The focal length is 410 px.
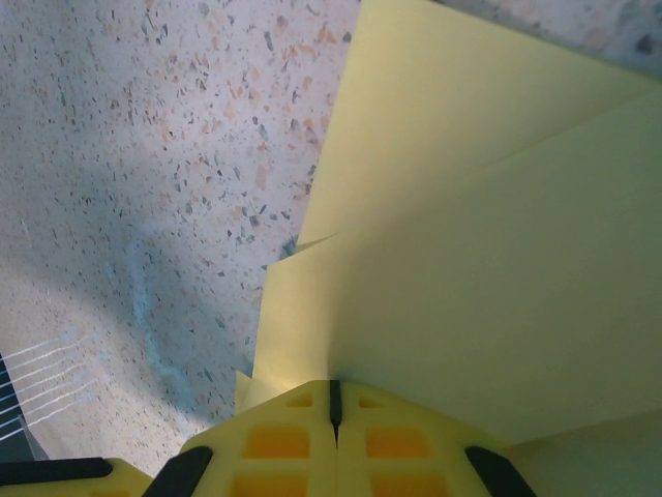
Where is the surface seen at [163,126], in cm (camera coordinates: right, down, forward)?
(-4.7, -3.5, 11.2)

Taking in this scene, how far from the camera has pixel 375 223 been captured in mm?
73

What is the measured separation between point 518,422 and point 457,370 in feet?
0.040

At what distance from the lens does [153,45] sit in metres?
0.104

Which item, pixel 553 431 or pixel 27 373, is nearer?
pixel 553 431

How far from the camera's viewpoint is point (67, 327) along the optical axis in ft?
0.812

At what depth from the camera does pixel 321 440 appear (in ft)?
0.210

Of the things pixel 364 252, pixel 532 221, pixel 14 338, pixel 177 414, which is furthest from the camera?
pixel 14 338

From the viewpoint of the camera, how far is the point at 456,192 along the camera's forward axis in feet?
0.202

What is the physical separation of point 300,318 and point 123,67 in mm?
91

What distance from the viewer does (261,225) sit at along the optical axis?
0.315 ft

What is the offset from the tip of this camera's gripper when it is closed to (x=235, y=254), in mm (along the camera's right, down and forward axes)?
(-27, -34, 13)

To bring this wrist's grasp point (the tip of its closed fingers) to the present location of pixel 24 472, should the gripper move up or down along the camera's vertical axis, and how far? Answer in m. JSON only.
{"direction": "down", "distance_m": 0.022}

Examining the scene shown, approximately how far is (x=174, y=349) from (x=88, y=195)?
73 millimetres

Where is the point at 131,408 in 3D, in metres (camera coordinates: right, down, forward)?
(-0.103, 0.080, 0.207)

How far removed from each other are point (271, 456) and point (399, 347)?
3.0 centimetres

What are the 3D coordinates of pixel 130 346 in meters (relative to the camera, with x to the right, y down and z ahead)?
(-0.091, 0.042, 0.181)

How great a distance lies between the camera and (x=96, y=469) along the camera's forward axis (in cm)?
10.7

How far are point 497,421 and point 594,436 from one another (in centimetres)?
1.4

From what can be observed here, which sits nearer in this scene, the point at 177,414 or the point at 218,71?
the point at 218,71

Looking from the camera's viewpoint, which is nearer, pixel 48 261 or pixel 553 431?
pixel 553 431

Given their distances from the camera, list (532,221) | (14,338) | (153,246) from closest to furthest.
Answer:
(532,221)
(153,246)
(14,338)

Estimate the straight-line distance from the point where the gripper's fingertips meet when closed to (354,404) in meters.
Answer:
0.017

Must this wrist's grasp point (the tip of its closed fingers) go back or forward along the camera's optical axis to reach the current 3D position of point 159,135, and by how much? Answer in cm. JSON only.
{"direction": "forward", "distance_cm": 2.1}

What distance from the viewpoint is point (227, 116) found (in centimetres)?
9.3

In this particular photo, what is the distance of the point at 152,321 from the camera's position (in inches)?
6.14

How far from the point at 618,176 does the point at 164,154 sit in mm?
108
